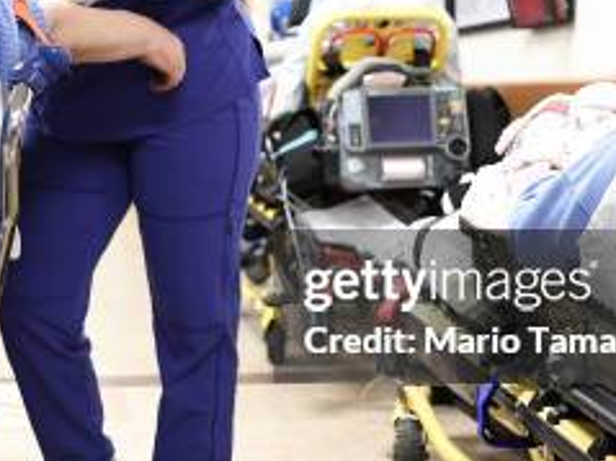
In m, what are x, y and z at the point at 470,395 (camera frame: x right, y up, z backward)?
(0.29, -0.30, -2.19)

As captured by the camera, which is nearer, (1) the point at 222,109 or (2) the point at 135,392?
(1) the point at 222,109

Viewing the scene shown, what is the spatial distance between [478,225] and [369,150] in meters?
1.23

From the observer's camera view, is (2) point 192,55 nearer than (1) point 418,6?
Yes

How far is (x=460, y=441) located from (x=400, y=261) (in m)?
0.42

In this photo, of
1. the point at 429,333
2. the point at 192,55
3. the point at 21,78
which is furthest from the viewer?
the point at 429,333

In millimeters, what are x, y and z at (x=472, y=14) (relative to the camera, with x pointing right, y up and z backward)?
(631, 842, -4453)

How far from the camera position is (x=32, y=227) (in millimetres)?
1663

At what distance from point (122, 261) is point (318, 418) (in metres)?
2.69

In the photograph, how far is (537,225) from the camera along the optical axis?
1.73m

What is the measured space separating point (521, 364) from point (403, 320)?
0.70 metres

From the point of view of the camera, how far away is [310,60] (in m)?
3.42

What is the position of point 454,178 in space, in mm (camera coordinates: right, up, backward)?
(397, 146, -3200)

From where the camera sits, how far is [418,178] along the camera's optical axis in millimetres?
3166

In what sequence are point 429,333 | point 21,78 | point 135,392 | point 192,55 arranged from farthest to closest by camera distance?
point 135,392, point 429,333, point 192,55, point 21,78

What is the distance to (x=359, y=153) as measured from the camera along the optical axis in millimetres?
3129

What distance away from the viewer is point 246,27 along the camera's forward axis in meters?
1.74

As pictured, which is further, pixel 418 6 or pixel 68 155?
pixel 418 6

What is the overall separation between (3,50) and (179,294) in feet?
2.01

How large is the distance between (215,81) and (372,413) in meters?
1.39

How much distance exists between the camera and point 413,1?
3405mm

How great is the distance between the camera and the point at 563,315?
1781 mm

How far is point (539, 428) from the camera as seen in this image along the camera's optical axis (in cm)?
179
